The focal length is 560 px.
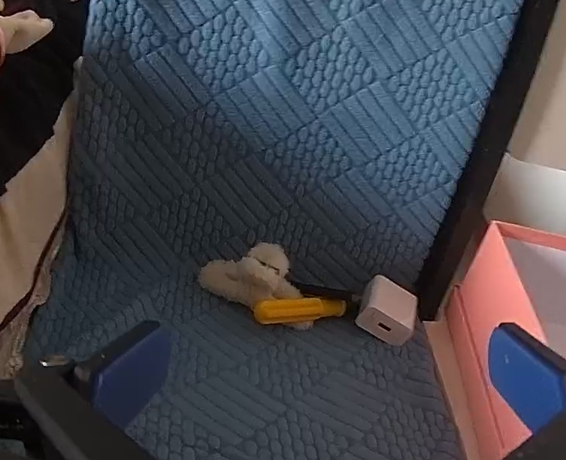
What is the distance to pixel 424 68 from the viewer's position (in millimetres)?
463

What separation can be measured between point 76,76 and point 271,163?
0.202 m

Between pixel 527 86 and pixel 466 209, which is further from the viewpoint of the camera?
pixel 466 209

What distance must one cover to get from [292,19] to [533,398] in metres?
0.389

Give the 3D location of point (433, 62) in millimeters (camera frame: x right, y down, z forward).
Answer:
(129, -145, 460)

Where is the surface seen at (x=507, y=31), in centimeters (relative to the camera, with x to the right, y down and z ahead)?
(19.3, -17.2, 43.9)

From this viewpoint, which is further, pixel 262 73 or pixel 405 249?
pixel 405 249

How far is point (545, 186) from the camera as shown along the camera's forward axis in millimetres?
1174

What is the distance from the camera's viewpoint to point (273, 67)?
0.460m

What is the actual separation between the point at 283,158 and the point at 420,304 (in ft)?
0.715

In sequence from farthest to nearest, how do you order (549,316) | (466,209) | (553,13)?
1. (549,316)
2. (466,209)
3. (553,13)

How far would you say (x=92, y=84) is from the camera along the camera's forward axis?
0.450 metres

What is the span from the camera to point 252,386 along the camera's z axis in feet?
1.485

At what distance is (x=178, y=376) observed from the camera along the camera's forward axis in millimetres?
443

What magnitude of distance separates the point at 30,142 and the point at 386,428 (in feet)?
1.206

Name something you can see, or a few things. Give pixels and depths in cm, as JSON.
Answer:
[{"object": "pink box", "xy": [471, 367], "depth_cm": 50.1}, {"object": "white charger cube", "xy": [386, 312], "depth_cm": 51.8}, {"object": "small white plush toy", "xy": [249, 271], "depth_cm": 49.4}, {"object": "blue quilted chair seat", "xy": [255, 404], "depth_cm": 43.9}]

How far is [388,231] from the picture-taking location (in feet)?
1.789

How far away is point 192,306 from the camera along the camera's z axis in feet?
1.687
